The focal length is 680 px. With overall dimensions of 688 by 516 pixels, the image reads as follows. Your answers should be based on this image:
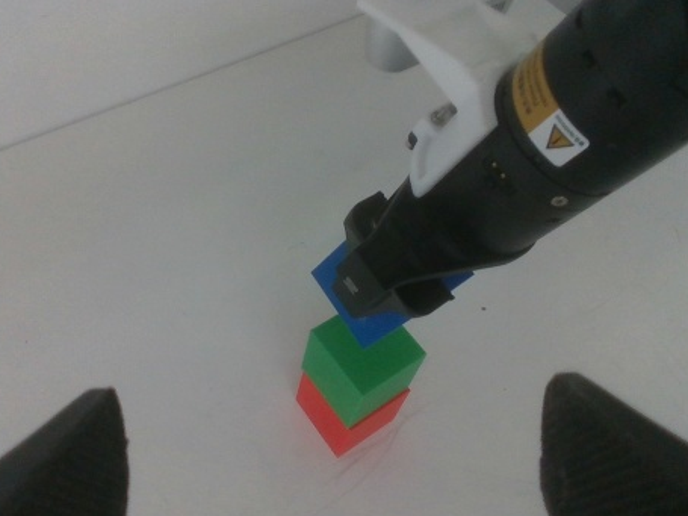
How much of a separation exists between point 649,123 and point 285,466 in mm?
348

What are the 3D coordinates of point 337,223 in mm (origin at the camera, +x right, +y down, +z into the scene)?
(-6, -31, 617)

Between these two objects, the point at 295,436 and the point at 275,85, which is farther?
the point at 275,85

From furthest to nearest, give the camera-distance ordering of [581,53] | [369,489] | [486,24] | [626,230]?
[626,230] → [369,489] → [486,24] → [581,53]

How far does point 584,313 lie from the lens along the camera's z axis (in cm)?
58.2

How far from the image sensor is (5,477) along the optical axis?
0.281ft

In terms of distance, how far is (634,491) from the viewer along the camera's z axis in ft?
0.296

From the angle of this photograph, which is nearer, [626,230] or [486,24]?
[486,24]

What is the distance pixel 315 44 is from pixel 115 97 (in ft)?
0.789

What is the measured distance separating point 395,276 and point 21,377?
1.090ft

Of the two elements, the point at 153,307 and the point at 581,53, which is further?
the point at 153,307

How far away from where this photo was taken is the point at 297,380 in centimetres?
51.0

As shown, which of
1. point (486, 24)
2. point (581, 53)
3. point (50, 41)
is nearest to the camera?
point (581, 53)

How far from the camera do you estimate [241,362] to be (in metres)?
0.518

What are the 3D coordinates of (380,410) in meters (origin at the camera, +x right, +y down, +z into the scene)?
(0.023, 0.097, 0.434)

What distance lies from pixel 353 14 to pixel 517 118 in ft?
1.839

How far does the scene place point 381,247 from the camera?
0.288m

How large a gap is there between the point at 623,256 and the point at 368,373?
0.338 metres

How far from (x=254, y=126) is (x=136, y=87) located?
121mm

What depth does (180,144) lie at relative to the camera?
0.654 metres

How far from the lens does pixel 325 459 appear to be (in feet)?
1.554

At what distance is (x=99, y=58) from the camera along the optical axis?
1.878 feet

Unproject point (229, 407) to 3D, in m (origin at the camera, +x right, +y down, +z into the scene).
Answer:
(-0.083, 0.108, 0.493)
